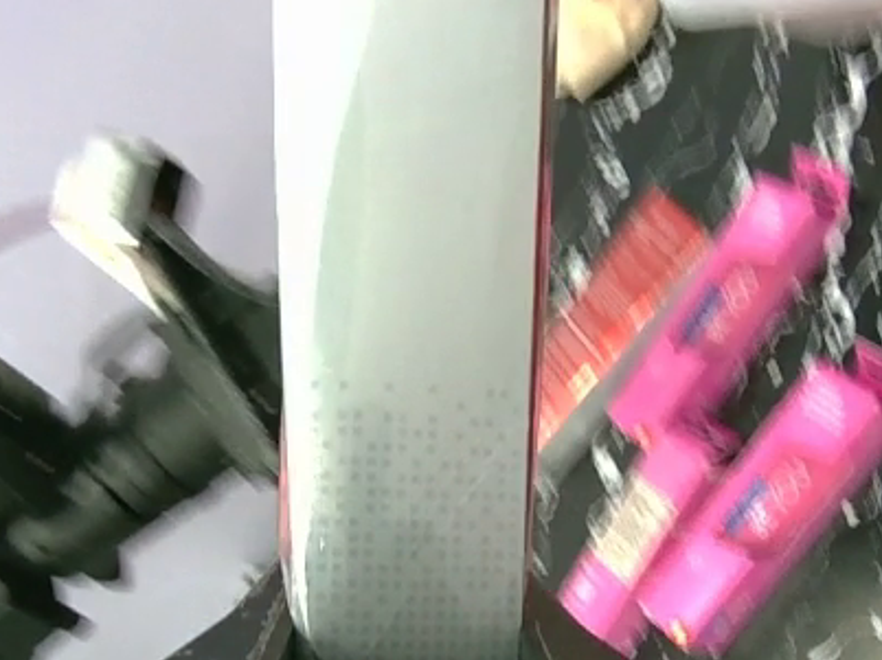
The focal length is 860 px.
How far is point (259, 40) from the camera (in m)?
0.730
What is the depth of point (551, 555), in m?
0.581
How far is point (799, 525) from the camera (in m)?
0.438
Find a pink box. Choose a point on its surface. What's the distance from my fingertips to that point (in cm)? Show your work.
Where the fingertips would meet: pixel (408, 571), depth ≈ 14.9 cm
Pink box: pixel (841, 422), depth ≈ 41.4 cm
Ahead = object depth − fingertip depth = 41.4 − 14.9 = 26.5 cm
Right of the fingertips ≈ 20.6 cm
Down from the fingertips ≈ -3.7 cm
Distance = √(ahead² + right² + down²) = √(26.5² + 20.6² + (-3.7)²) = 33.8 cm
